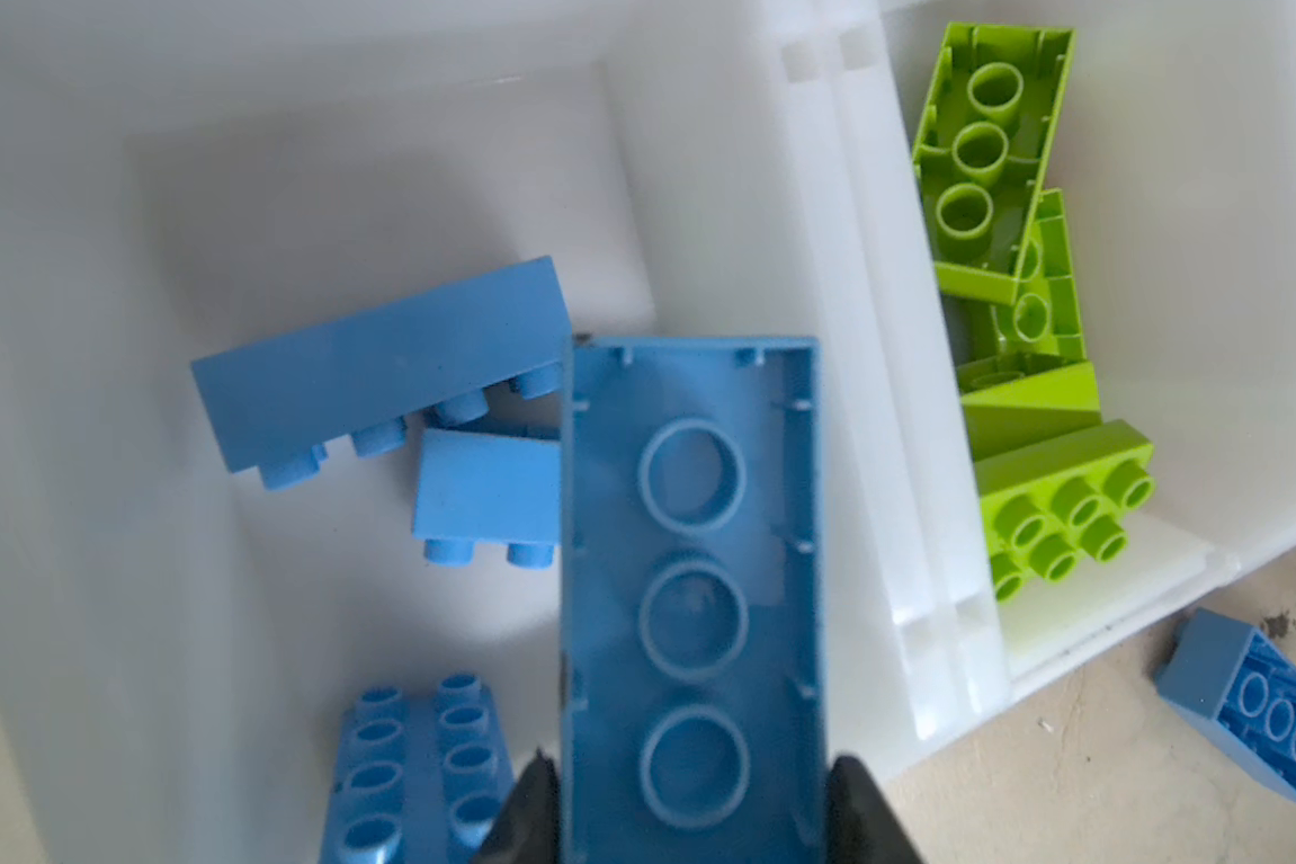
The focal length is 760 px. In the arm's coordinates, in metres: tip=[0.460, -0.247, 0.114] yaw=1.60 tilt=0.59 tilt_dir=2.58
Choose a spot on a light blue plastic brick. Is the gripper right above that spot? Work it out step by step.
Light blue plastic brick: at (693, 705)
Spot straight below the gripper: (686, 794)
Offset right in the picture ≈ -0.001 m
Offset up in the picture ≈ 0.013 m
Picture right, in the arm's axes = (cos(yaw), sin(yaw)) = (cos(1.60), sin(1.60)) = (-0.029, 1.000)
Picture up, in the arm's axes = (-sin(yaw), cos(yaw)) = (-1.000, -0.029)
Move = offset right × picture right + offset up × picture up = -0.001 × (-0.029, 1.000) + 0.013 × (-1.000, -0.029) = (-0.013, -0.001) m
New position = tip + move = (0.460, -0.247) + (-0.013, -0.001) = (0.447, -0.248) m
Length of the move = √((-0.013)² + (-0.001)²) = 0.013 m
Lined up (within 0.02 m)? 0.013 < 0.02, so yes
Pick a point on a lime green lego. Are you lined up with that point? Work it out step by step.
Lime green lego: at (985, 133)
Spot straight below the gripper: (686, 794)
Offset right in the picture ≈ 0.104 m
Offset up in the picture ≈ 0.104 m
Picture right, in the arm's axes = (cos(yaw), sin(yaw)) = (cos(1.60), sin(1.60)) = (-0.029, 1.000)
Picture up, in the arm's axes = (-sin(yaw), cos(yaw)) = (-1.000, -0.029)
Move = offset right × picture right + offset up × picture up = 0.104 × (-0.029, 1.000) + 0.104 × (-1.000, -0.029) = (-0.107, 0.101) m
New position = tip + move = (0.460, -0.247) + (-0.107, 0.101) = (0.353, -0.146) m
Length of the move = √((-0.107)² + 0.101²) = 0.147 m
Lined up (within 0.02 m)? 0.147 ≥ 0.02, so no
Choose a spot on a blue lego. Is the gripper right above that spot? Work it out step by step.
Blue lego: at (310, 386)
Spot straight below the gripper: (686, 794)
Offset right in the picture ≈ -0.048 m
Offset up in the picture ≈ 0.047 m
Picture right, in the arm's axes = (cos(yaw), sin(yaw)) = (cos(1.60), sin(1.60)) = (-0.029, 1.000)
Picture up, in the arm's axes = (-sin(yaw), cos(yaw)) = (-1.000, -0.029)
Move = offset right × picture right + offset up × picture up = -0.048 × (-0.029, 1.000) + 0.047 × (-1.000, -0.029) = (-0.046, -0.049) m
New position = tip + move = (0.460, -0.247) + (-0.046, -0.049) = (0.414, -0.296) m
Length of the move = √((-0.046)² + (-0.049)²) = 0.067 m
Lined up (within 0.02 m)? 0.067 ≥ 0.02, so no
